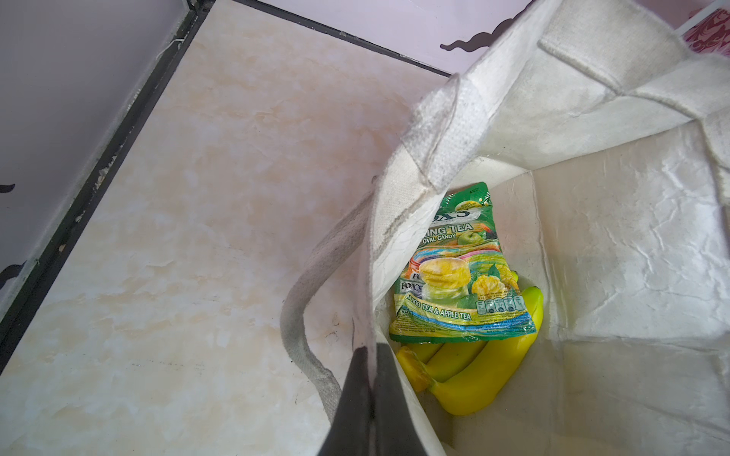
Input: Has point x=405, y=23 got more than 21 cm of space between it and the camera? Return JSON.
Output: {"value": true}
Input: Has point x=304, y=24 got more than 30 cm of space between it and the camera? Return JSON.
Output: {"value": true}
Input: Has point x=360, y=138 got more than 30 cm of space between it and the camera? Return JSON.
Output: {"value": true}
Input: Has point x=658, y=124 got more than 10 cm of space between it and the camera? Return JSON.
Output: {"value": true}
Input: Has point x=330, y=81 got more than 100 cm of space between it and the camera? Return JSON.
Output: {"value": false}
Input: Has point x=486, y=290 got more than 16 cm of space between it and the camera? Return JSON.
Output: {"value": true}
